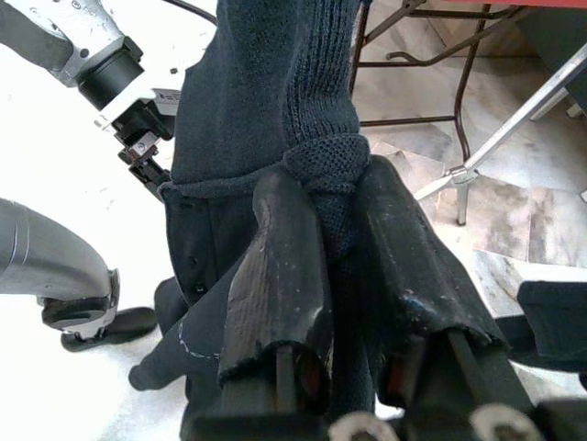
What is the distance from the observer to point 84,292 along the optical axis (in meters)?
0.47

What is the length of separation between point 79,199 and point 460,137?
1.13 metres

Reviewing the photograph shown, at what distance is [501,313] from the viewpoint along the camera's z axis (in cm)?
105.3

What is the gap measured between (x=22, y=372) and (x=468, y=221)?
4.040 feet

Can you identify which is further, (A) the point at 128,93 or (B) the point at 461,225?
(B) the point at 461,225

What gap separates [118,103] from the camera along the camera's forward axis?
277mm

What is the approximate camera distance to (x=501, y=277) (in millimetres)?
1111

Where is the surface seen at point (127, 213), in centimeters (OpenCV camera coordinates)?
(-42.7, -0.5, 95.2)

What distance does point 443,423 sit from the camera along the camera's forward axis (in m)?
0.06

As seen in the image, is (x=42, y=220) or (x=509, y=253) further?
(x=509, y=253)

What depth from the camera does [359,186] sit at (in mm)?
81

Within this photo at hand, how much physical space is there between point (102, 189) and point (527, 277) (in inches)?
49.39

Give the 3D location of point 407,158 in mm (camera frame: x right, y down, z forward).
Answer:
(379, -191, 1242)

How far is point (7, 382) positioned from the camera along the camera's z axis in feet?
2.48

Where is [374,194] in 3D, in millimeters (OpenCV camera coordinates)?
(16, -4, 75)

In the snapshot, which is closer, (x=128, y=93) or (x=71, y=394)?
(x=128, y=93)

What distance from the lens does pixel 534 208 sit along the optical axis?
4.194ft

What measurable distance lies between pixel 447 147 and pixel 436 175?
0.15 meters

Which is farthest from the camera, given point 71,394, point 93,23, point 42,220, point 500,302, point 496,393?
point 500,302

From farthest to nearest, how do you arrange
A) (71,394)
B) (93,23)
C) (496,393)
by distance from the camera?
1. (71,394)
2. (93,23)
3. (496,393)

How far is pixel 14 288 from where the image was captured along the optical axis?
36.8cm

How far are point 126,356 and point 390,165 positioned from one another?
889 mm

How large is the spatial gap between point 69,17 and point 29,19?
2.4 centimetres
